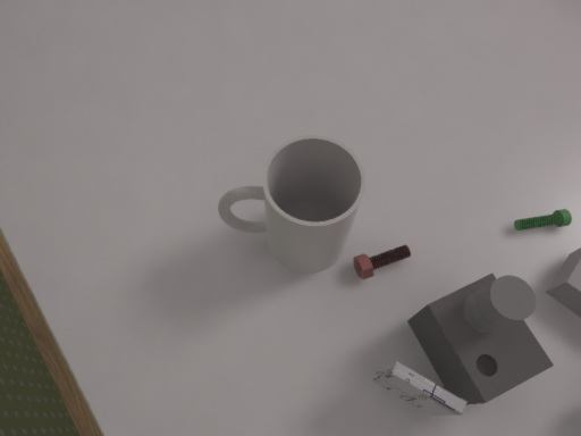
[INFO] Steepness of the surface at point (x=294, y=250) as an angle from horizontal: 90 deg
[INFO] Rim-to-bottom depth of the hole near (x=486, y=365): 0.009 m
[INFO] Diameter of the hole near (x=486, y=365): 0.015 m
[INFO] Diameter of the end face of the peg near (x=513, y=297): 0.029 m
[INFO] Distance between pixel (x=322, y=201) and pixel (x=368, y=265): 0.073 m
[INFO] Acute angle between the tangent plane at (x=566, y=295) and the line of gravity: 0 deg
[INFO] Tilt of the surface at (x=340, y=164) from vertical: 0 deg
